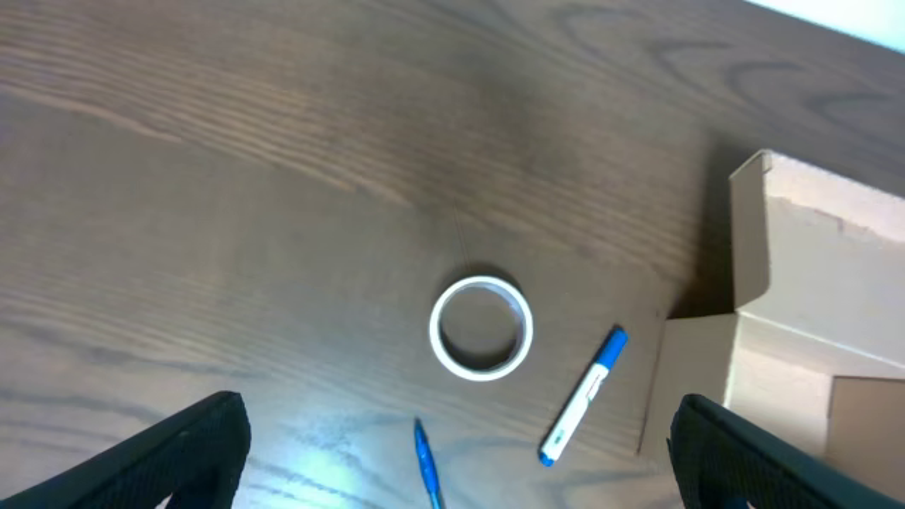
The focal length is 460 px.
Euclidean distance to the blue pen at (583, 396) from fingertips (m):
0.353
the white tape roll at (482, 282) distance (gripper tips) (m):
0.327
